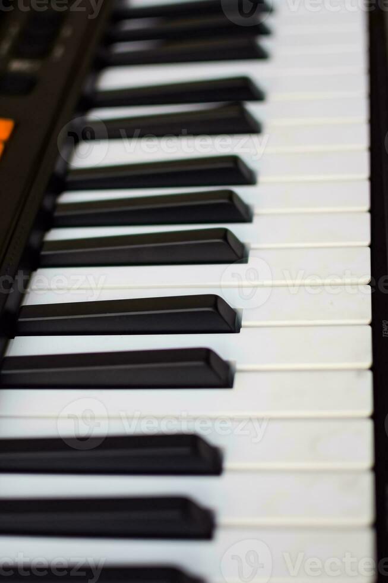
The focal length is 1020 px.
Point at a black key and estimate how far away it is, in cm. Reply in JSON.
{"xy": [131, 317], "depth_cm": 37.5}
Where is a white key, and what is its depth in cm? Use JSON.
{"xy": [233, 347], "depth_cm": 36.5}
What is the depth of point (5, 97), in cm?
45.2
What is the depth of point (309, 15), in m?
0.51
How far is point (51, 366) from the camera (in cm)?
36.5
